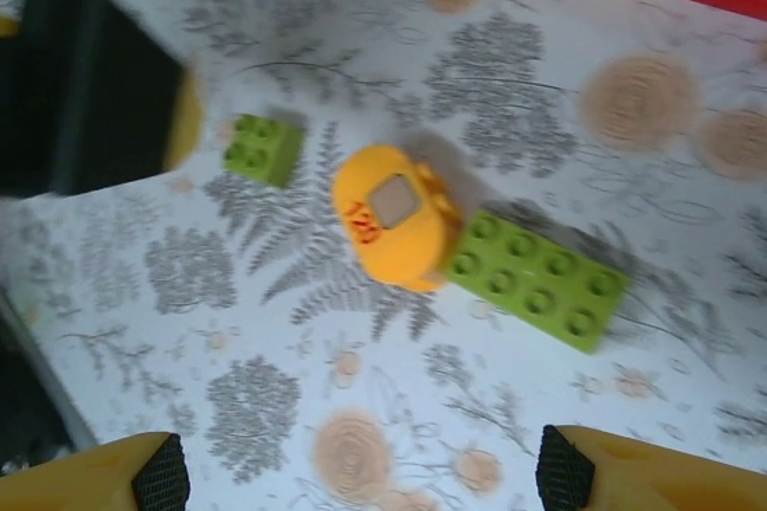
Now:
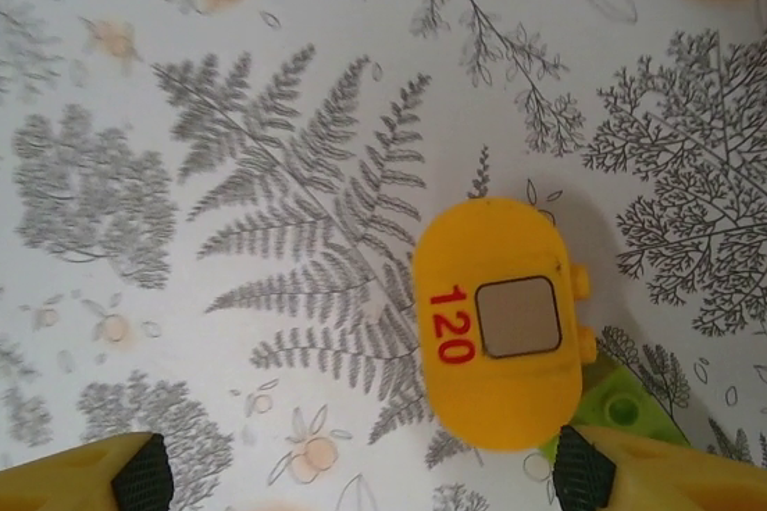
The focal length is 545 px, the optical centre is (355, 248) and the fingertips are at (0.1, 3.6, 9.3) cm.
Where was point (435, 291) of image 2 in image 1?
[347, 209]
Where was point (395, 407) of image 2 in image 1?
[382, 312]
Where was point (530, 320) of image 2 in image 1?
[399, 200]
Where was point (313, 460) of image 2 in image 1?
[346, 370]
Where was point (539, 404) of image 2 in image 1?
[422, 242]
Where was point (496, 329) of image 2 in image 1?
[385, 213]
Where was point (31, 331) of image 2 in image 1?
[173, 364]
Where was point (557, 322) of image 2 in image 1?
[413, 194]
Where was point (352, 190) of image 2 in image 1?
[316, 199]
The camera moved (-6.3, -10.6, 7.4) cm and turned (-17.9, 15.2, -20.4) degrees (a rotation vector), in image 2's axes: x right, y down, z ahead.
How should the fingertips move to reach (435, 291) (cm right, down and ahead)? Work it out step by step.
Same point in image 1: (347, 209)
Lens distortion: small
With the camera's turn undone = (347, 209) rotated by (17.9, -15.2, 20.4) degrees = (243, -2)
Shift in y = -2 - 291 = -293 px
Pixels from centre = -2 - 248 = -250 px
Depth = (focal length · move down - pixels from centre · move ahead) / shift = (545 · (-10.6) - (-250) · 7.4) / (-293) = (-5777 - (-1850)) / (-293) = -3927 / (-293) = 13.4 cm
Right of the camera = (x - centre x) · depth / focal length = (435 - 355) · 13.4 / 545 = 2.0 cm
Down from the camera = (y - centre y) · depth / focal length = (291 - 248) · 13.4 / 545 = 1.1 cm
From the fingertips = (right, down, depth) - fingertips = (2.0, 1.1, 13.4) - (0.1, 3.6, 9.3) = (1.9, -2.5, 4.1) cm
Would closing now pinch that exact spot? no
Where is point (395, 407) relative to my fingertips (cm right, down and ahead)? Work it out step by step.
Same point in image 1: (382, 312)
Lens distortion: small
With the camera's turn undone = (382, 312) rotated by (17.9, -15.2, 20.4) degrees = (243, 121)
Shift in y = 121 - 407 = -286 px
Pixels from centre = 121 - 248 = -127 px
Depth = (focal length · move down - pixels from centre · move ahead) / shift = (545 · (-10.6) - (-127) · 7.4) / (-286) = (-5777 - (-939.8)) / (-286) = -4837.2 / (-286) = 16.9 cm
Right of the camera = (x - centre x) · depth / focal length = (395 - 355) · 16.9 / 545 = 1.2 cm
Down from the camera = (y - centre y) · depth / focal length = (407 - 248) · 16.9 / 545 = 4.9 cm
From the fingertips = (right, down, depth) - fingertips = (1.2, 4.9, 16.9) - (0.1, 3.6, 9.3) = (1.1, 1.3, 7.6) cm
Would closing now pinch that exact spot? no
